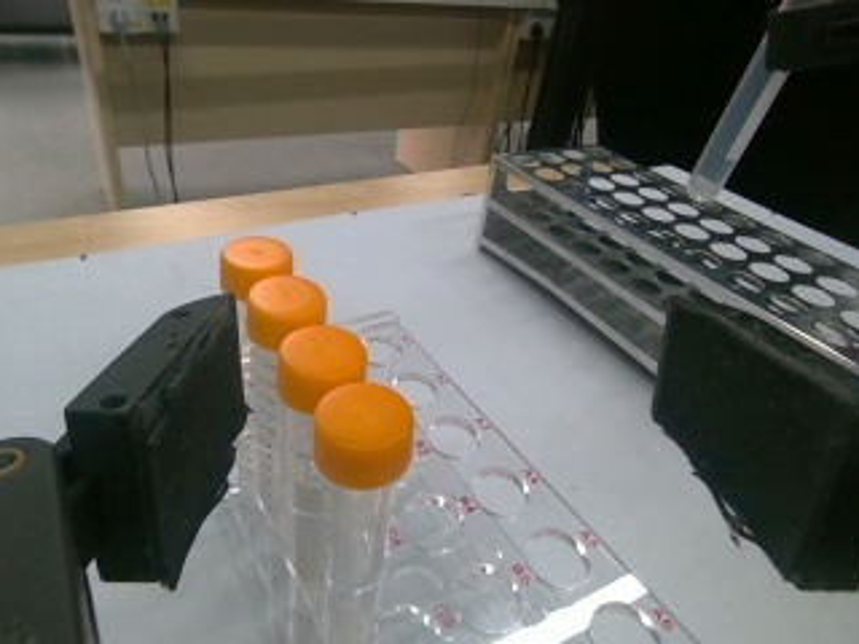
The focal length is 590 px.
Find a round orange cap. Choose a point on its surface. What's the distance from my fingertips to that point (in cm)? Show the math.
Where the fingertips would meet: pixel (440, 332), depth ≈ 11.2 cm
Round orange cap: pixel (283, 299), depth ≈ 14.9 cm
Forward = object depth - fingertip depth = 14.9 - 11.2 = 3.7 cm
Right of the fingertips ≈ -3.7 cm
Down from the fingertips ≈ -0.8 cm
Total distance = sqrt(forward^2 + right^2 + down^2) = sqrt(3.7^2 + (-3.7)^2 + (-0.8)^2) = 5.3 cm
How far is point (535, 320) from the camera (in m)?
0.370
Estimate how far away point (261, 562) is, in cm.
21.9
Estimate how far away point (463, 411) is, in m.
0.197
